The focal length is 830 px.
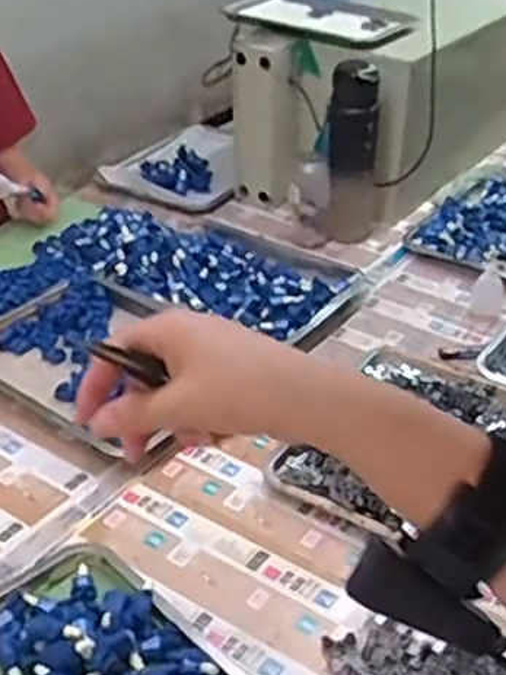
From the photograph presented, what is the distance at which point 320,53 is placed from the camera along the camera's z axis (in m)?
1.359

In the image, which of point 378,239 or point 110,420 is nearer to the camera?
point 110,420

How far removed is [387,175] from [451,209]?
131 mm

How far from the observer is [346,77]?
123.4cm

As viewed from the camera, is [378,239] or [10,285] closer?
[10,285]

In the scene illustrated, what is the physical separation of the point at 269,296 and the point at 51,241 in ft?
1.224

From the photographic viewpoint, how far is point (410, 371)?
1.044 meters

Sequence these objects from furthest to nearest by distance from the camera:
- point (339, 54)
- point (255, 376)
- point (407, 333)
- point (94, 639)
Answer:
point (339, 54), point (407, 333), point (94, 639), point (255, 376)

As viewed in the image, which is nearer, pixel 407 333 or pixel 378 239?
pixel 407 333

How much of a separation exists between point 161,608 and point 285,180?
85.4cm

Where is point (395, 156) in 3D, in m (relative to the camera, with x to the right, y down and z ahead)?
(0.230, -0.287, 1.340)

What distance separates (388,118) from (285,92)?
17.7cm

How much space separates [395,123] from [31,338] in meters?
0.642

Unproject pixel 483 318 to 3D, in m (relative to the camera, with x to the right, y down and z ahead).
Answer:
(0.329, -0.026, 1.171)

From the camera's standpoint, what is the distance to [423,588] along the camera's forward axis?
371mm

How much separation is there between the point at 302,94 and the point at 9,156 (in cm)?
53.3

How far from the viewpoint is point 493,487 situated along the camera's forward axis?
346 millimetres

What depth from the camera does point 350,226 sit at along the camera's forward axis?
1.368 meters

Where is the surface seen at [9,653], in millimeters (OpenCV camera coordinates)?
(-214, 279, 724)

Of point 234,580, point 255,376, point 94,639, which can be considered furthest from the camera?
point 234,580

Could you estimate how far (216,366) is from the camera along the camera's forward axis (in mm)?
375

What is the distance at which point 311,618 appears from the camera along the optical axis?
76.4cm

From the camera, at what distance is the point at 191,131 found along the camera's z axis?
65.21 inches
